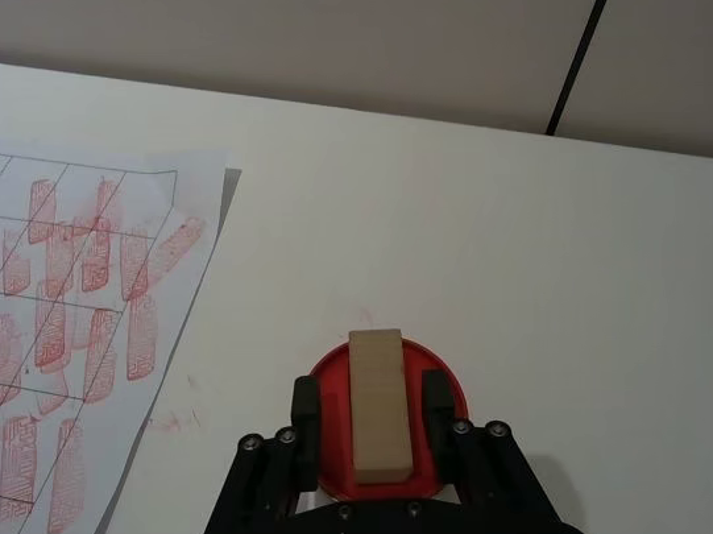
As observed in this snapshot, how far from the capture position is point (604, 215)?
0.774ft

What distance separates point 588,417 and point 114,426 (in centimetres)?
18.9

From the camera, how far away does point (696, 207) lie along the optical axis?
23.4 cm

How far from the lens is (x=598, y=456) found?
0.20m

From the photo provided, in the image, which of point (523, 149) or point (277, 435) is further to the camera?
point (523, 149)

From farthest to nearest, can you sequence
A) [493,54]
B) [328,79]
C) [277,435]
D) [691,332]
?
[328,79] > [493,54] > [691,332] > [277,435]

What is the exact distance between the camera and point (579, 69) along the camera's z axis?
234 mm

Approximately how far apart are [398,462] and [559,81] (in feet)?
0.62

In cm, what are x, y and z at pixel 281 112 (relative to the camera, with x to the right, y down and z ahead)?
(-4.0, -8.2, 27.3)

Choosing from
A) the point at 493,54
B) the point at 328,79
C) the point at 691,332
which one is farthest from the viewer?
the point at 328,79

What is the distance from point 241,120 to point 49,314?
13.1 cm

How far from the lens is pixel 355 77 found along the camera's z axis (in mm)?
269

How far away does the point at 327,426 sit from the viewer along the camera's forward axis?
17.0 cm

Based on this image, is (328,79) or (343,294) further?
(328,79)

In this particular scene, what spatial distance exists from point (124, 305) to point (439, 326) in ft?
0.46

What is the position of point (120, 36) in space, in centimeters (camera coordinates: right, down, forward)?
(-13.1, -12.8, 28.4)

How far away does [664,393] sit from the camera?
20.4 centimetres

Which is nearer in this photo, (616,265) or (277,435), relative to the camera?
(277,435)

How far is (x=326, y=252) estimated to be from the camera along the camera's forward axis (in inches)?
9.29

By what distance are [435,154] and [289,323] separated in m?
0.11

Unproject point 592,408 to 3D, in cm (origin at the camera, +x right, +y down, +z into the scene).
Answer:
(9.3, 5.6, 20.4)

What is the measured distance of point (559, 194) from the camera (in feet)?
0.79

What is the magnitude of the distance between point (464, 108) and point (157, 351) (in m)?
0.19
